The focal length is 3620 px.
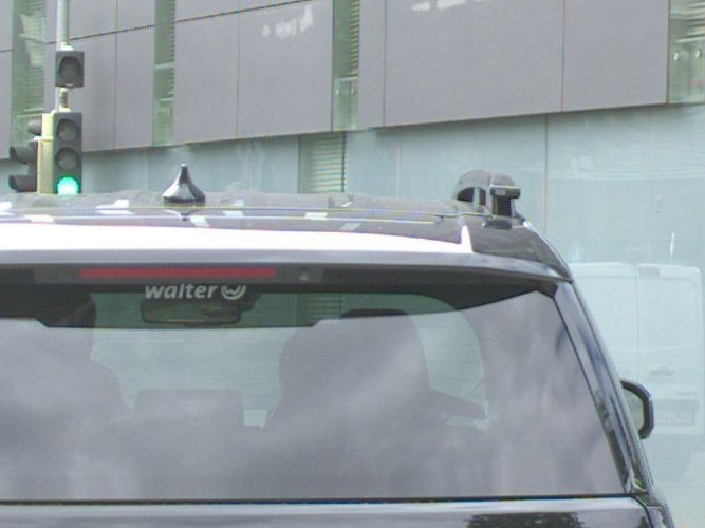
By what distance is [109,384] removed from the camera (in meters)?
7.52

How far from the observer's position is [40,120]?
118 ft

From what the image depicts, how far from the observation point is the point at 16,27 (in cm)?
3680

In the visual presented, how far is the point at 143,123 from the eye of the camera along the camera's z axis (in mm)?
33134

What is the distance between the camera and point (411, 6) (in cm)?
2776

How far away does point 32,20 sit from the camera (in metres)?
36.3

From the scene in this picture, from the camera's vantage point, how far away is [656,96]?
2411 centimetres

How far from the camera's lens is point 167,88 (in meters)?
32.8

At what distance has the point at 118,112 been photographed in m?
33.8
